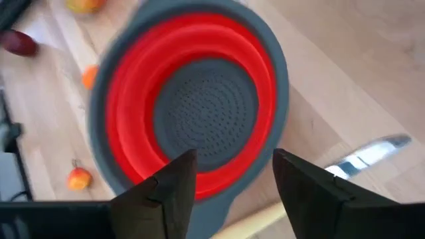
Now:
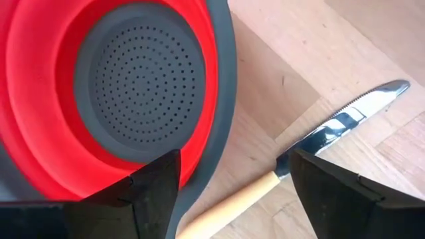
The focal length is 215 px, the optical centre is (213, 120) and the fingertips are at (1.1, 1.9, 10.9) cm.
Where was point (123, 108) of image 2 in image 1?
[185, 128]
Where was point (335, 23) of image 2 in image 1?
[353, 89]
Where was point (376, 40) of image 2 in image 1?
[383, 103]
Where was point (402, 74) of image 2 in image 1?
[404, 130]
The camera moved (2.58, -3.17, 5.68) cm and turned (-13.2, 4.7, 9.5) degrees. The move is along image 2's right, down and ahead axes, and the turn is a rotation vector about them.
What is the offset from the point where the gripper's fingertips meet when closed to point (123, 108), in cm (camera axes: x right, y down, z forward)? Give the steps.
Match in image 1: (185, 128)
Lens distortion: small
Without the rotation = (185, 128) rotated by (13.2, -4.7, -9.5) degrees = (164, 84)
Disparity in x = 164 - 123 = 41 px
Pixels from centre = 164 - 213 = -49 px
Depth = (focal length * move right - pixels from centre * move ahead) / disparity = (215 * 2.58 - (-49) * 5.68) / 41 = (554.7 - (-278.32)) / 41 = 833.02 / 41 = 20.3 cm
Right of the camera = (x - centre x) * depth / focal length = (123 - 213) * 20.3 / 215 = -8.5 cm
Down from the camera = (y - centre y) * depth / focal length = (108 - 120) * 20.3 / 215 = -1.1 cm
From the fingertips = (right, down, depth) - fingertips = (-8.5, -1.1, 20.3) - (1.1, 1.9, 10.9) = (-9.6, -3.0, 9.4) cm
Between the fingers? no
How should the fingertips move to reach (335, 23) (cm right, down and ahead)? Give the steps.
Match in image 1: (353, 89)
Lens distortion: small
Without the rotation = (353, 89) rotated by (13.2, -4.7, -9.5) degrees = (327, 16)
Disparity in x = 327 - 335 = -8 px, too small to triangulate
Estimated depth: about 14.8 cm
Right of the camera: about 8.5 cm
Down from the camera: about -6.8 cm
From the fingertips = (right, down, depth) - fingertips = (8.5, -6.8, 14.8) - (1.1, 1.9, 10.9) = (7.4, -8.7, 3.9) cm
Between the fingers? no
